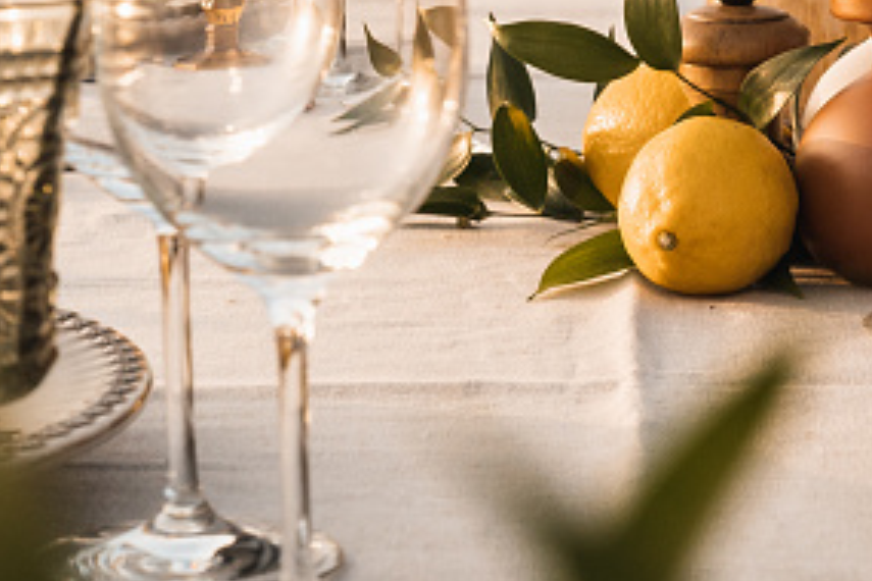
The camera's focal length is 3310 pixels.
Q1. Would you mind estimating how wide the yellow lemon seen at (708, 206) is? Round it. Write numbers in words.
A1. Six centimetres

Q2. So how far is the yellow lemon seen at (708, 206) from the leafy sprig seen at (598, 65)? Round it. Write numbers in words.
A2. Eleven centimetres

